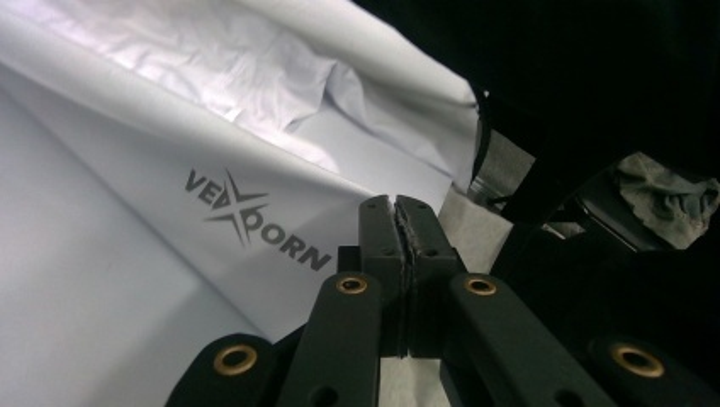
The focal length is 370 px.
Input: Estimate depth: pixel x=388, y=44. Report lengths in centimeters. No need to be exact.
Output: 40
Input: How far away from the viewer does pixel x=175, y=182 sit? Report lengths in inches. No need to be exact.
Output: 7
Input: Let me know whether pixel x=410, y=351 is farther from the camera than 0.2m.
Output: no
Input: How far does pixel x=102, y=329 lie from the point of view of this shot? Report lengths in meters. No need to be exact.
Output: 0.15
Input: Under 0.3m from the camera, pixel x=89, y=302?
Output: yes
